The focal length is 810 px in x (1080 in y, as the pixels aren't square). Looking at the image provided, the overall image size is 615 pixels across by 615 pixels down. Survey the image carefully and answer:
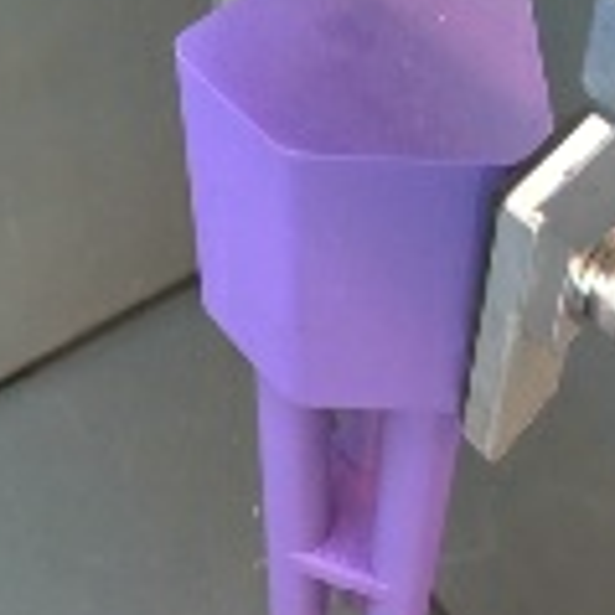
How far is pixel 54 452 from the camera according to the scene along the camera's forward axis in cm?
38.3

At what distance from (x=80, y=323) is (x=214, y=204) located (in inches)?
10.83

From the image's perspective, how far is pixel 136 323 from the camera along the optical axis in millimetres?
423

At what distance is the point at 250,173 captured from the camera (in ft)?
0.46

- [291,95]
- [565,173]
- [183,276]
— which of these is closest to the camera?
[565,173]

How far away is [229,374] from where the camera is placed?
1.339 ft

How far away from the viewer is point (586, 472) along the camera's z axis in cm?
30.7

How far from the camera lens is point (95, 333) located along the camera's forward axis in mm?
419

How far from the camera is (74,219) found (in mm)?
405

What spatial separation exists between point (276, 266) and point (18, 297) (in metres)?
0.28

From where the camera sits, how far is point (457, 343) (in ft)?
0.48

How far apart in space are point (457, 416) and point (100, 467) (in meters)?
0.26

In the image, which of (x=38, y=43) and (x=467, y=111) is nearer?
(x=467, y=111)

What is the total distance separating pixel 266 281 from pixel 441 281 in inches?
1.24

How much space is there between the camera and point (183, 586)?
0.35 metres

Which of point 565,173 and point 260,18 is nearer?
point 565,173

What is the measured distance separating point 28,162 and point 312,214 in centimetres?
29.3

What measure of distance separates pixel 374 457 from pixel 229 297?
7.3 centimetres

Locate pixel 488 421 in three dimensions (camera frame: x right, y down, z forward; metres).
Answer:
(0.032, 0.015, 0.140)

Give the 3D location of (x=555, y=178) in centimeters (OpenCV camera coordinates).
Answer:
(3.5, -1.4, 11.7)

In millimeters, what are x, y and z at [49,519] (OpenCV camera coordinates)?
(-117, 72, 365)

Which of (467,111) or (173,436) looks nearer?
(467,111)

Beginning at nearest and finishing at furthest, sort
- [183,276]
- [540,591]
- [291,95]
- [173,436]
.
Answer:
[291,95], [540,591], [173,436], [183,276]
